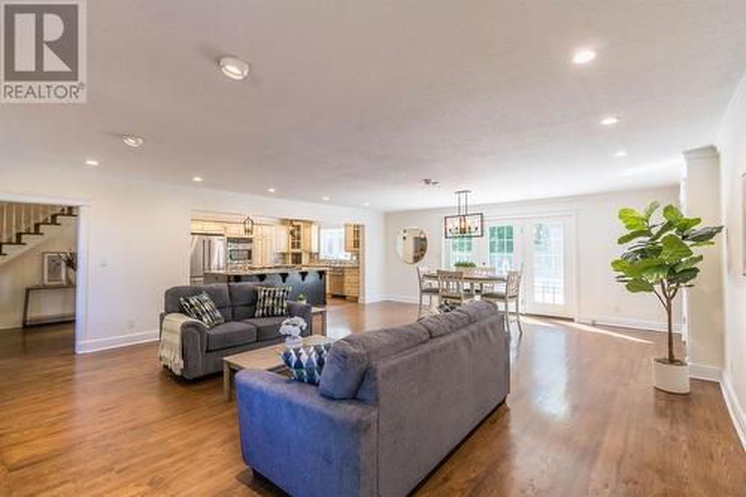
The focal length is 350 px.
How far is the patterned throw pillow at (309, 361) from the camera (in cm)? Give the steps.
Endpoints: (281, 356), (327, 356)
True size ≈ 25.0 cm
Size in the image = 327 − 281 = 46 px
Depth = focal length × true size / size in the image = 350 × 25.0 / 46 = 190.2 cm
